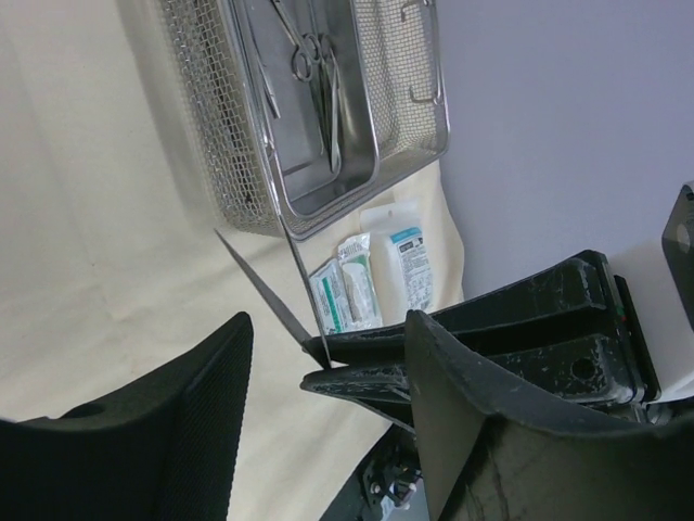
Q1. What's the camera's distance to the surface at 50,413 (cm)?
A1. I'd estimate 26.6cm.

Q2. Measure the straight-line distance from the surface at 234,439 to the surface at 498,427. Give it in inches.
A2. Close to 2.9in.

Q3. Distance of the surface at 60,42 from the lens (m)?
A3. Depth: 0.263m.

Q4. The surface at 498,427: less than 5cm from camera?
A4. nope

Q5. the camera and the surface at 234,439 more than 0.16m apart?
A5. nope

